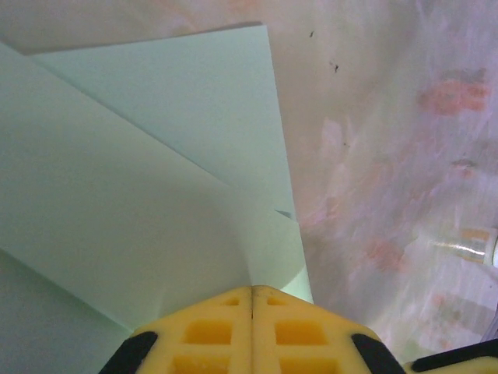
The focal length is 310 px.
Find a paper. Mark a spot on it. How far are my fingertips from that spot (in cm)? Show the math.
Where the fingertips would meet: pixel (252, 282), depth ≈ 9.5 cm
Paper: pixel (135, 230), depth ≈ 6.7 cm
Forward = object depth - fingertip depth = 6.7 - 9.5 = -2.8 cm
Right of the fingertips ≈ -2.6 cm
Down from the fingertips ≈ -2.0 cm
Distance = √(forward² + right² + down²) = √((-2.8)² + (-2.6)² + (-2.0)²) = 4.3 cm
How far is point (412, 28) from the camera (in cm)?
14.0
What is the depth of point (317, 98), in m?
0.102
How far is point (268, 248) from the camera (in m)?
0.097
